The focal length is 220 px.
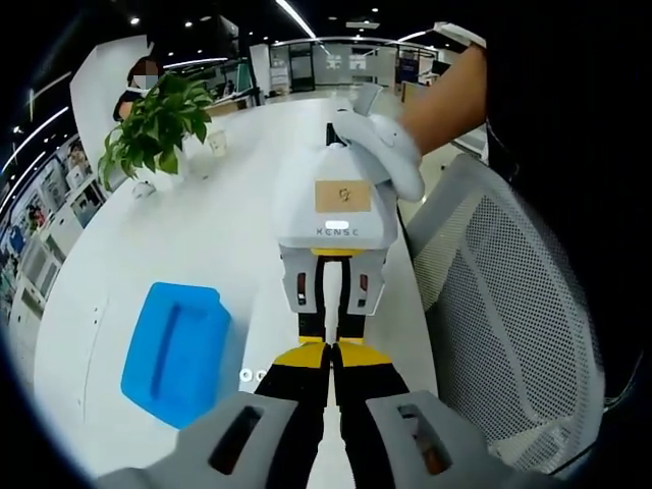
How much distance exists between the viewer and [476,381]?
0.551 feet

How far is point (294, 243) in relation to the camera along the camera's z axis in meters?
0.104

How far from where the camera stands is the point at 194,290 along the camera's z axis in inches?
8.45

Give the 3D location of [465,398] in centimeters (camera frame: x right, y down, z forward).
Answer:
(15.9, 18.3, 16.8)

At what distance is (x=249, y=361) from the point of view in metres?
0.209

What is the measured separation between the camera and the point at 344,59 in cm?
426.5

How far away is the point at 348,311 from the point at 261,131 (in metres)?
0.862

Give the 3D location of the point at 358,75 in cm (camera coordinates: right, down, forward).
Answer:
(75.3, -471.2, 461.6)

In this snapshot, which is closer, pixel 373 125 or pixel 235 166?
pixel 373 125

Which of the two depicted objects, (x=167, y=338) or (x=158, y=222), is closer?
(x=167, y=338)

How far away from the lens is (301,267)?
165 mm

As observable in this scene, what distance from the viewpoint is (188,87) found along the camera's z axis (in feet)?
1.167

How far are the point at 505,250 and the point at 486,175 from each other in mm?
92

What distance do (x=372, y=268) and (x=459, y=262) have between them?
0.175 m

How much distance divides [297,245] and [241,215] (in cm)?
33.1

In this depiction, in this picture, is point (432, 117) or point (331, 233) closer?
point (331, 233)

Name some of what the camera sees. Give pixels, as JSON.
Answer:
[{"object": "grey mesh chair", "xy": [498, 295]}]

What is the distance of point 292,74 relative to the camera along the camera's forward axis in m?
4.635
